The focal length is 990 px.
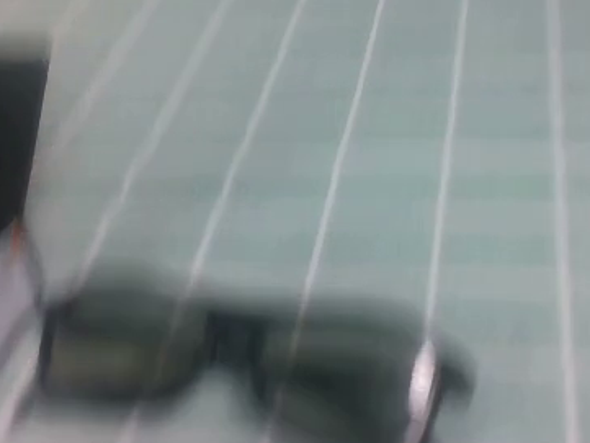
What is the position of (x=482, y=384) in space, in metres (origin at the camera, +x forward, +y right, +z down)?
(0.344, 0.065, 0.057)

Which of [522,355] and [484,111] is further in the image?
[484,111]

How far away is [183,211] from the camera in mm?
452

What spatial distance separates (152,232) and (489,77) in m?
0.20

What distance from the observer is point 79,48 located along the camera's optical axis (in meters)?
0.60

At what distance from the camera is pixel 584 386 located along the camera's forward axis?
1.108ft

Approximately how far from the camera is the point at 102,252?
43.6cm

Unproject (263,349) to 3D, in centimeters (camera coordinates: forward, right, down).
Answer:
(35.6, -1.1, 4.6)

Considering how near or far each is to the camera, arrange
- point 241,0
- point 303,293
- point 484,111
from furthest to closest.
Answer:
point 241,0 > point 484,111 > point 303,293

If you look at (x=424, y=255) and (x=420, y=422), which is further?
(x=424, y=255)

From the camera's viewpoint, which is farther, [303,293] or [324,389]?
[303,293]

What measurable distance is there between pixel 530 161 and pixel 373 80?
11.2 cm

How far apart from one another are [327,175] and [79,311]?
5.30 inches

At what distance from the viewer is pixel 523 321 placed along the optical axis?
1.203 feet

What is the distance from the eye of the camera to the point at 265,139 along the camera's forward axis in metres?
0.49

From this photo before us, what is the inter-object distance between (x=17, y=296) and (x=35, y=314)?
1.1cm

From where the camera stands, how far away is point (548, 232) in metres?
0.41

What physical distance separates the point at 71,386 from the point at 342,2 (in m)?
0.33

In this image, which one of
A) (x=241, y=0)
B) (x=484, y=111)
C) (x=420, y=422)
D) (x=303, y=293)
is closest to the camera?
(x=420, y=422)

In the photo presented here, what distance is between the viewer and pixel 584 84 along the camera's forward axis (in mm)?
496

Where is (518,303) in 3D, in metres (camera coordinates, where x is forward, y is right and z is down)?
(0.374, 0.085, 0.031)

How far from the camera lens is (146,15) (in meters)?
0.63

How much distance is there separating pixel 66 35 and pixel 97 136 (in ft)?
0.42
